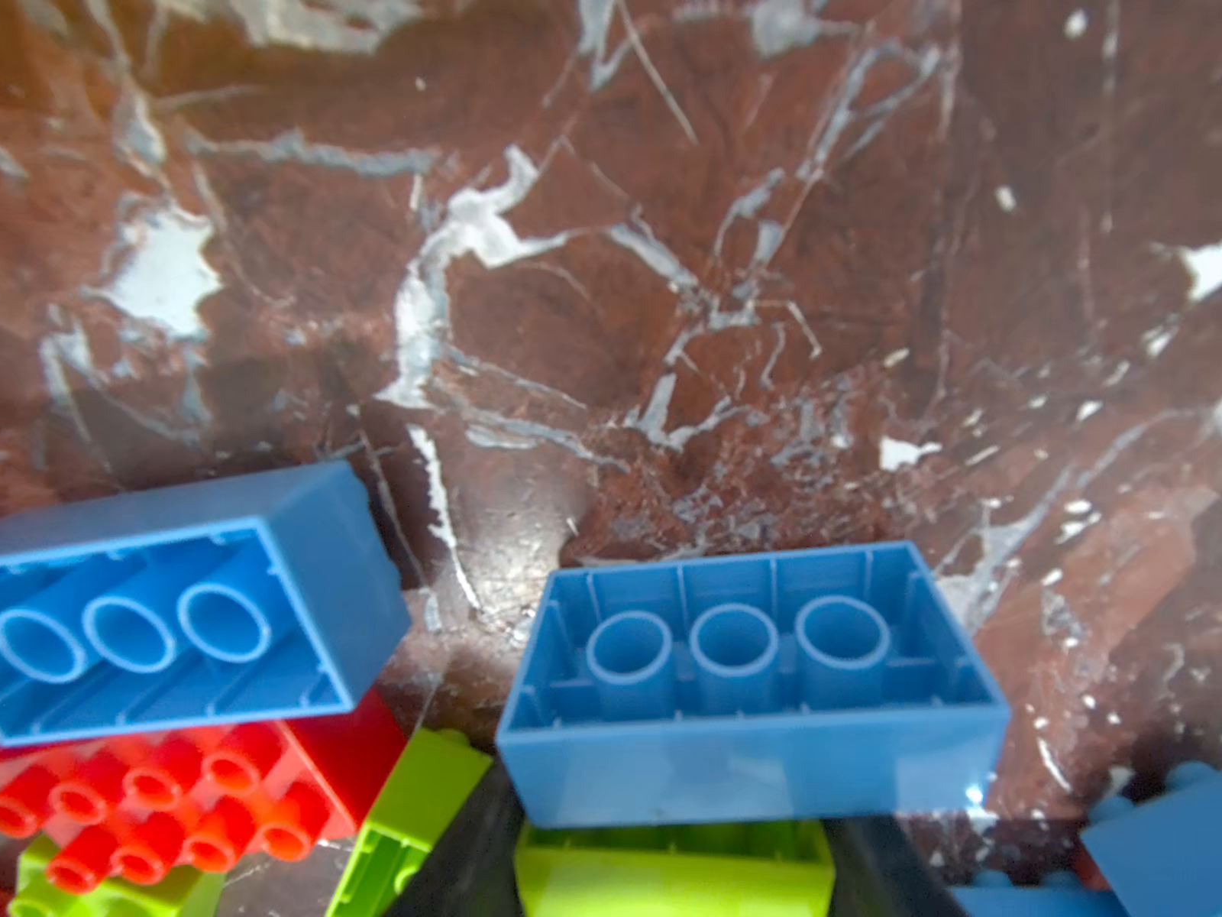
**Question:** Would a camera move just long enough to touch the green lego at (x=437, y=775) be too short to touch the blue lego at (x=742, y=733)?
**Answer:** no

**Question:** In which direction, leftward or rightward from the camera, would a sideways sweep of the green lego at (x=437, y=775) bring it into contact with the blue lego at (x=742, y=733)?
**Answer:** rightward

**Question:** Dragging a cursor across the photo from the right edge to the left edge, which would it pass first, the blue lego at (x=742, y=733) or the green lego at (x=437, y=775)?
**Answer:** the blue lego

